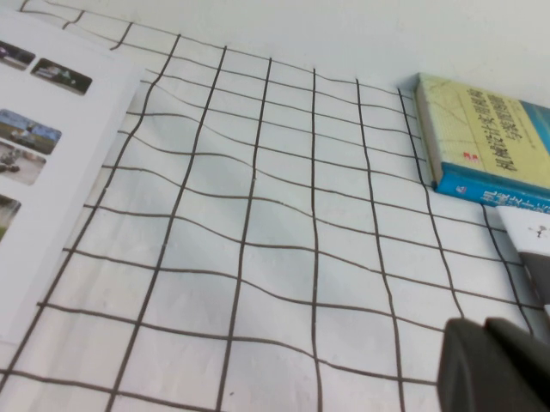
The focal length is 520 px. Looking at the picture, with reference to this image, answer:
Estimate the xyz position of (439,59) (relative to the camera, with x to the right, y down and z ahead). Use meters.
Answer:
(0.174, -0.166, 0.550)

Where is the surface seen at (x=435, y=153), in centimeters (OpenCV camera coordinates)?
(14.0, -5.6, 45.4)

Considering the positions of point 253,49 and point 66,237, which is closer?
point 66,237

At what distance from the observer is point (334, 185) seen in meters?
0.41

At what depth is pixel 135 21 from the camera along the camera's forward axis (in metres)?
0.54

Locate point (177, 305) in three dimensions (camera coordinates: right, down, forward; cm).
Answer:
(-5.3, 4.9, 28.9)

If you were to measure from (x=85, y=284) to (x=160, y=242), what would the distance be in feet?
0.17

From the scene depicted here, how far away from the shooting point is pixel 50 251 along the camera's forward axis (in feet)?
0.96

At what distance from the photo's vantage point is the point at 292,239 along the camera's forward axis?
348 mm

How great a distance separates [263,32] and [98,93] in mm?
207

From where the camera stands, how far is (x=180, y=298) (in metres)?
0.29

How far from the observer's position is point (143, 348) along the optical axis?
265 mm

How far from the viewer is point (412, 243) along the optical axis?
0.38 m

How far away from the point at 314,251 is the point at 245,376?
0.352 feet

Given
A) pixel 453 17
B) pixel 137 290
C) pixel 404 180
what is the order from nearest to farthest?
1. pixel 137 290
2. pixel 404 180
3. pixel 453 17

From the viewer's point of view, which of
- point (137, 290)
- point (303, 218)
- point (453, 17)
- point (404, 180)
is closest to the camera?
point (137, 290)

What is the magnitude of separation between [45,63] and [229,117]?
14.8 centimetres

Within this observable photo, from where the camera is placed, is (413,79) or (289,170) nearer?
(289,170)

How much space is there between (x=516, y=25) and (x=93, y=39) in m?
0.41

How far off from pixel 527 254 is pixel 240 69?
311 mm

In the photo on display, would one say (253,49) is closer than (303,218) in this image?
No

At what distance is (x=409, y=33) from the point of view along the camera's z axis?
53.3 cm

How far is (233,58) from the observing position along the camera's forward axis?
53.4 cm
